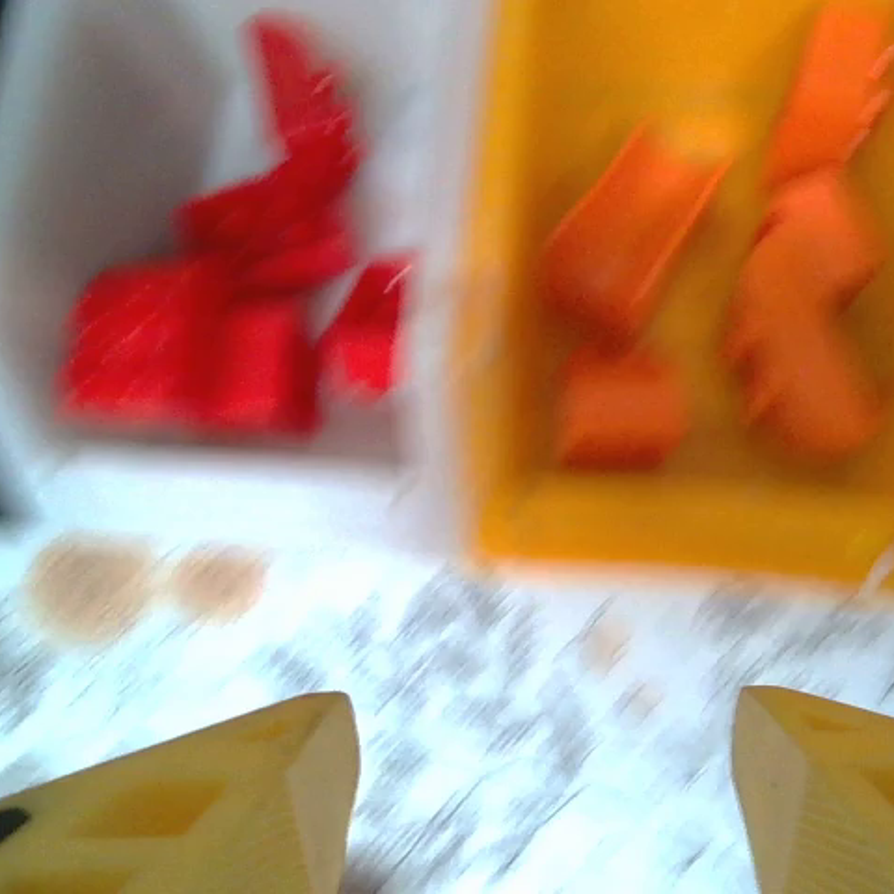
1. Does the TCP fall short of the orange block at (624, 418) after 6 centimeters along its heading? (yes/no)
yes
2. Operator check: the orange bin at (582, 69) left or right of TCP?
right
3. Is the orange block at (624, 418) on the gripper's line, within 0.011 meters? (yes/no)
no
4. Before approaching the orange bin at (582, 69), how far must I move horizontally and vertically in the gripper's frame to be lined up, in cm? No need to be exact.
right by 2 centimeters, up by 8 centimeters
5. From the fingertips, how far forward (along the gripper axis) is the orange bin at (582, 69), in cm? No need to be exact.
20 centimeters
